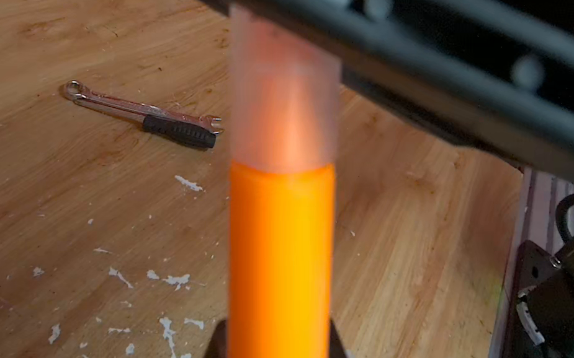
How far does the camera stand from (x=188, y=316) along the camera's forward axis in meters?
0.329

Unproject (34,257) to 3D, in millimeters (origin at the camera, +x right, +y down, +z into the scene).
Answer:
(-186, 52, 311)

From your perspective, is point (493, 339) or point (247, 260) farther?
point (493, 339)

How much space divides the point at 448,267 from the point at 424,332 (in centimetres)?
8.3

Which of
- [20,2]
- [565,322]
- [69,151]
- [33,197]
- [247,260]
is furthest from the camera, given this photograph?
[20,2]

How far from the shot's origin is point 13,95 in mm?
385

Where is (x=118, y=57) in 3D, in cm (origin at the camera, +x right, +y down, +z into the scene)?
(-19.9, -13.4, 46.7)

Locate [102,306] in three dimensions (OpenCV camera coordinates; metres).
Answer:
(-0.132, 0.082, 0.310)

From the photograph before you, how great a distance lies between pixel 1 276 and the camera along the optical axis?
0.296 meters

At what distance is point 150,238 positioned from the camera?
35.3 centimetres

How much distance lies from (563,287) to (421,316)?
12.3cm

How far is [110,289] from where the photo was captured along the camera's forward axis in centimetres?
31.8

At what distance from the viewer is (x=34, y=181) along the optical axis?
1.128ft

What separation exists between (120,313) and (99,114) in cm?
19.1

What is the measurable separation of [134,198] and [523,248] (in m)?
0.422

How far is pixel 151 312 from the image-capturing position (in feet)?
1.051

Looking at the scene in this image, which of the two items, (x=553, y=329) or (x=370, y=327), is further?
(x=553, y=329)

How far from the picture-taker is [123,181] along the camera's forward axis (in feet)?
1.228

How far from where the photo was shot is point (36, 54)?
426mm

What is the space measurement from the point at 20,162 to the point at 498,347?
17.59 inches

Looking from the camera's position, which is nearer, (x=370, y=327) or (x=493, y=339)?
(x=370, y=327)

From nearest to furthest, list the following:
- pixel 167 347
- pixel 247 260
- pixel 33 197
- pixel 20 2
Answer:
pixel 247 260, pixel 167 347, pixel 33 197, pixel 20 2
